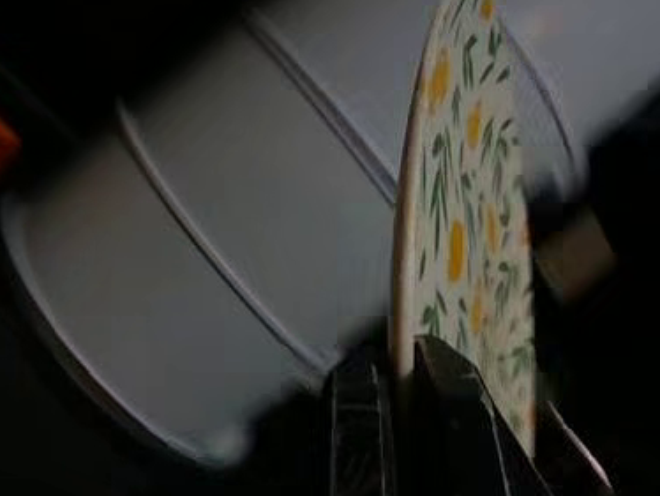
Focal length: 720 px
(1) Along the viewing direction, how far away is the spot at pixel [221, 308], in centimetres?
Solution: Estimated at 40.3 centimetres.
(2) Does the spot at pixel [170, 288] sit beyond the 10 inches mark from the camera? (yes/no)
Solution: yes
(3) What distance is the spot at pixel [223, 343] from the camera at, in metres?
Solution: Estimated at 0.412 metres.
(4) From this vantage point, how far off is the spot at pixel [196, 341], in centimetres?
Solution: I'd estimate 40.7 centimetres.
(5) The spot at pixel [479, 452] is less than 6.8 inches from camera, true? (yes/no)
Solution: yes
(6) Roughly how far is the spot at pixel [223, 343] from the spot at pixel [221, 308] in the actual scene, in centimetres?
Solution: My estimate is 2.3 centimetres.
